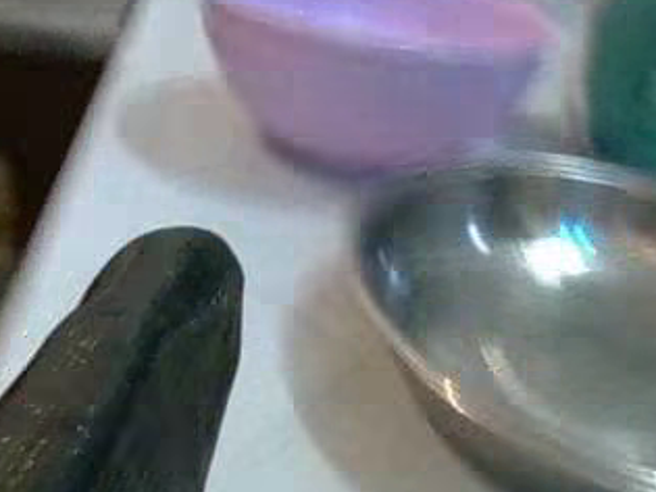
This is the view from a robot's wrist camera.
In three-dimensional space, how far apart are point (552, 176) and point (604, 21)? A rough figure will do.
approx. 13 cm

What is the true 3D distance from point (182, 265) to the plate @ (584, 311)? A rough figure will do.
approx. 20 cm

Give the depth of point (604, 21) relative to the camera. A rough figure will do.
approx. 37 cm

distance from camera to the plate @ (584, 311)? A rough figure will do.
approx. 26 cm

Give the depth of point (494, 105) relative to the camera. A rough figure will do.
approx. 30 cm

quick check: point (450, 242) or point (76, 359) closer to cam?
point (76, 359)

